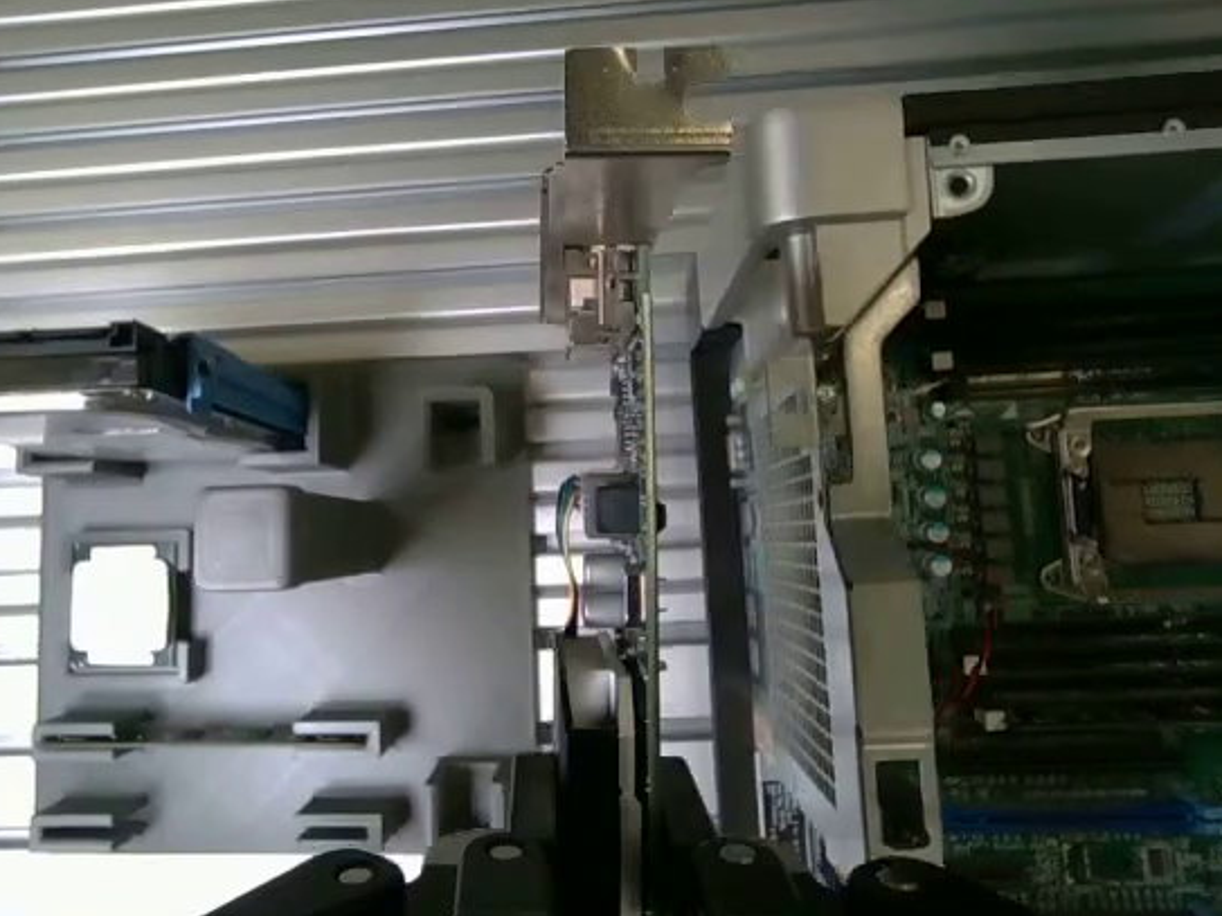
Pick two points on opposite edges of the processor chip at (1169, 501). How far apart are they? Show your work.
Actual size ≈ 4.7 cm
Edges: (1167, 441), (1172, 562)
Apparent size = √((1172 - 1167)² + (562 - 441)²) = 121 px
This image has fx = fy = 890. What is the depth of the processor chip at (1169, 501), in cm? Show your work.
Depth = focal length × actual size / apparent size = 890 × 4.7 / 121 = 34.6 cm
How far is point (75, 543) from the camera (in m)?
0.390
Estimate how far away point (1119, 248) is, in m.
0.331
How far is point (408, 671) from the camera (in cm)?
37.9
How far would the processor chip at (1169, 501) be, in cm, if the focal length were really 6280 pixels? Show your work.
Depth = focal length × actual size / apparent size = 6280 × 4.7 / 121 = 243.9 cm
